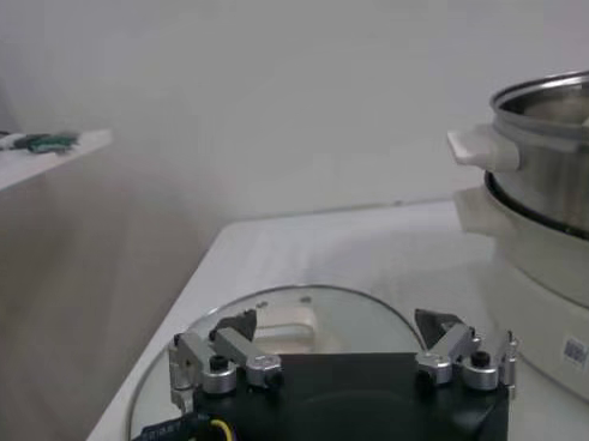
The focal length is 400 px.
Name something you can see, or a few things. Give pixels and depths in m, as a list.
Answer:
- lid (289, 314): 0.355 m

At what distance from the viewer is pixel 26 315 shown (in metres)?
0.92

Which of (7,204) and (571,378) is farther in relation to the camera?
(7,204)

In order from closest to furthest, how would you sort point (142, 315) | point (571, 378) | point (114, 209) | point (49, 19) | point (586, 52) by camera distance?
point (571, 378) < point (586, 52) < point (49, 19) < point (114, 209) < point (142, 315)

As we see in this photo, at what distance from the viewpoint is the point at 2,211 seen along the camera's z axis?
80.4 centimetres

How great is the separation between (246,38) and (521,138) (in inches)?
18.72

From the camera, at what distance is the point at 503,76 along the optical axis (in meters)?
0.60

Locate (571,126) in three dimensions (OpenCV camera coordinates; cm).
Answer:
(17.1, -5.8, 23.2)

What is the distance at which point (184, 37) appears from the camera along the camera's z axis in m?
0.63

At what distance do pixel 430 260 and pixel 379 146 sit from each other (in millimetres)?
236

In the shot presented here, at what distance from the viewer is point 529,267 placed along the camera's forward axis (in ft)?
1.00

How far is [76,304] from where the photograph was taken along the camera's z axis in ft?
2.91

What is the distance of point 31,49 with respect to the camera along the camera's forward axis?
0.67 metres

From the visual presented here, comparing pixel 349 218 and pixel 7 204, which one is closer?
pixel 349 218

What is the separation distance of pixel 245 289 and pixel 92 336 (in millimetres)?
578

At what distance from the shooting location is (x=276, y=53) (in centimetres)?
62.6

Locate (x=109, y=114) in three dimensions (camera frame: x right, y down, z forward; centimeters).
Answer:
(-31.9, -18.3, 69.9)

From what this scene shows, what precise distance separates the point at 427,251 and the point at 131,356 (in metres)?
0.74
